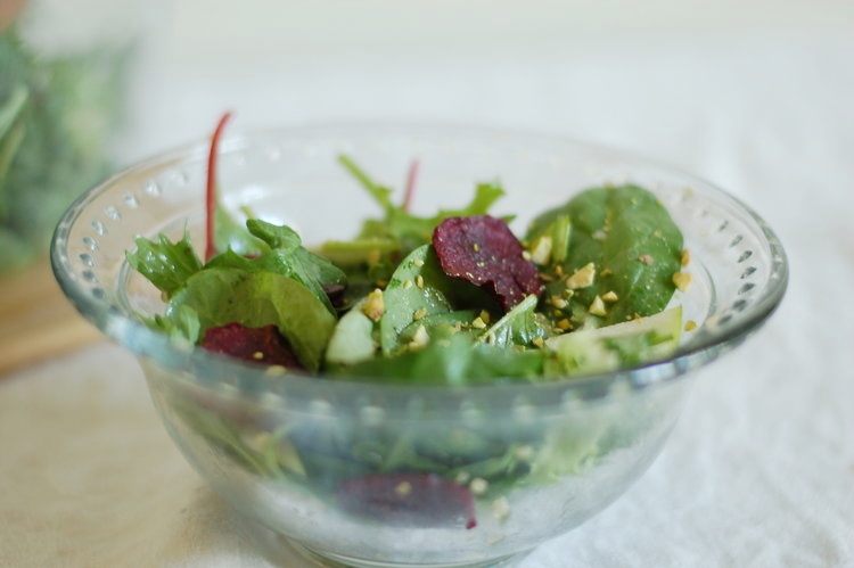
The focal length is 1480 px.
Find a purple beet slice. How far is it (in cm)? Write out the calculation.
Pixel: (409, 500)
Endpoints: (338, 493), (474, 507)
Span in the image = √((474 − 338)² + (507 − 493)²) = 137 px
Real span ≈ 3.8 cm
Distance = focal length × real span / span in the image = 1480 × 3.8 / 137 = 41.1 cm
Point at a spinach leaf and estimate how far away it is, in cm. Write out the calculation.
Pixel: (449, 365)
Endpoints: (330, 370), (542, 361)
Span in the image = √((542 − 330)² + (370 − 361)²) = 212 px
Real span ≈ 5.8 cm
Distance = focal length × real span / span in the image = 1480 × 5.8 / 212 = 40.5 cm
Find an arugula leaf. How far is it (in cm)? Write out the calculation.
Pixel: (405, 222)
Endpoints: (326, 247), (503, 192)
Span in the image = √((503 − 326)² + (247 − 192)²) = 185 px
Real span ≈ 6.7 cm
Distance = focal length × real span / span in the image = 1480 × 6.7 / 185 = 53.6 cm
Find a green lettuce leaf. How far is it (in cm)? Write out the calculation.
Pixel: (259, 306)
Endpoints: (183, 286), (331, 329)
Span in the image = √((331 − 183)² + (329 − 286)²) = 154 px
Real span ≈ 4.7 cm
Distance = focal length × real span / span in the image = 1480 × 4.7 / 154 = 45.2 cm
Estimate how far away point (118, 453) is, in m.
0.54
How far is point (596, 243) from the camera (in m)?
0.50
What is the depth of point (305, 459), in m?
0.41
